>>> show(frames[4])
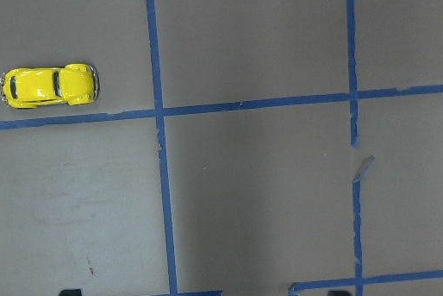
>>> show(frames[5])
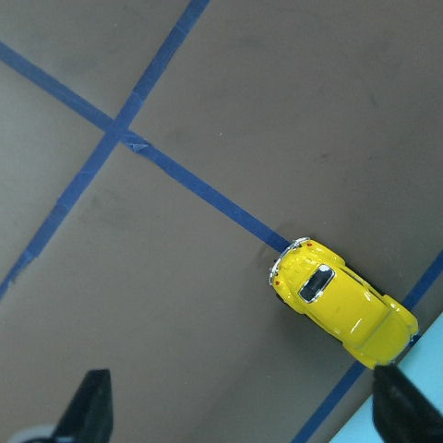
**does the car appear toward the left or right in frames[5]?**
right

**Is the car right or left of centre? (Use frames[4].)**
left

